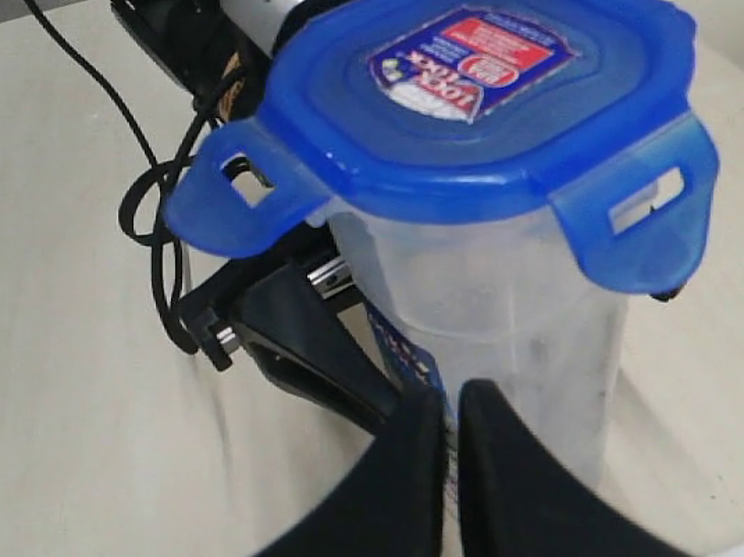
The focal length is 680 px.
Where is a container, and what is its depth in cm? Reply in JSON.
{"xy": [481, 124], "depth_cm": 12.6}
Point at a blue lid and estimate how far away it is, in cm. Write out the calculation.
Position in the image: (456, 96)
Opposite edges: (264, 101), (706, 139)
Size in pixels = √((706 − 264)² + (139 − 101)²) = 444 px
True size ≈ 8.7 cm
Depth = focal length × true size ÷ size in pixels = 680 × 8.7 ÷ 444 = 13.3 cm
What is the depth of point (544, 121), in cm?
12.4
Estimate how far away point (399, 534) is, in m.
0.069
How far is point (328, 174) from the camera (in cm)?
12.7
